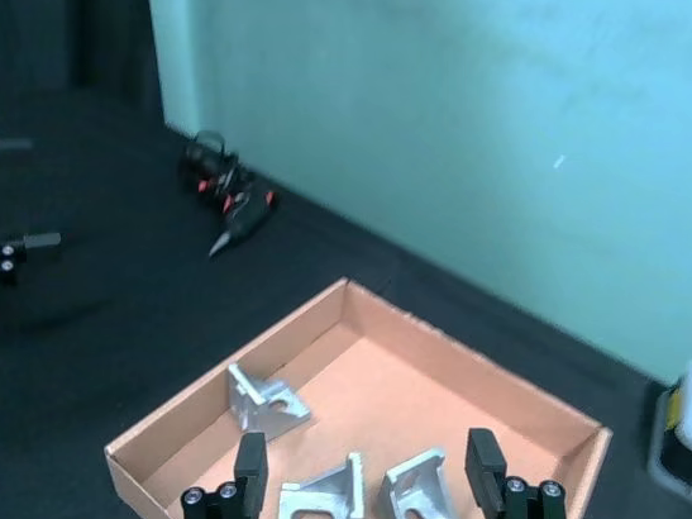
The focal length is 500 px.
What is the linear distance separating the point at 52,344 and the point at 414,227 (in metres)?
0.603

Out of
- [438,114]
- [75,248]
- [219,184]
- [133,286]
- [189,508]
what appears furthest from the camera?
[438,114]

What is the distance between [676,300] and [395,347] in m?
0.453

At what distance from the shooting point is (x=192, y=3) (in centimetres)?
95.7

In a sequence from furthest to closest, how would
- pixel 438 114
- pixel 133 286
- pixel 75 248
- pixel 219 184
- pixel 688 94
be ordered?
pixel 438 114, pixel 688 94, pixel 219 184, pixel 75 248, pixel 133 286

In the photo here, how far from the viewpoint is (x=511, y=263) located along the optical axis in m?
0.750

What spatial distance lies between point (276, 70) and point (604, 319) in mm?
666

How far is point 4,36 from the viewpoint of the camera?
702 mm

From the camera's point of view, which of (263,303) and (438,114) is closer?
(263,303)

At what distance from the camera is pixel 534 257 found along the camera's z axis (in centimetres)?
72.3

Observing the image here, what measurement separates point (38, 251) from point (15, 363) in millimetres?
96

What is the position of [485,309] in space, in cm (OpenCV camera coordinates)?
(12.2, 4.4, 44.0)

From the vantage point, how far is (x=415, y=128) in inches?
29.95

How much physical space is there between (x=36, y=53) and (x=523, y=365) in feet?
2.628

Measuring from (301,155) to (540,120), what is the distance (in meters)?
0.438

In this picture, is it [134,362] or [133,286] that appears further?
[133,286]

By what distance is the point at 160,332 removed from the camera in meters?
0.360

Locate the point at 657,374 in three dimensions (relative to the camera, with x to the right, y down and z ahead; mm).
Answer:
(421, 155, 679)

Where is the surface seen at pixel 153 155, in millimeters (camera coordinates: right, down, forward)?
(-228, -123, 585)

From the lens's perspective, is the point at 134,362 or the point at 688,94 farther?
the point at 688,94

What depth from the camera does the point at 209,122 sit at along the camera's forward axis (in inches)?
41.89

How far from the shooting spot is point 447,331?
1.345 feet

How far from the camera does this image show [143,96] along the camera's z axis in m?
0.933
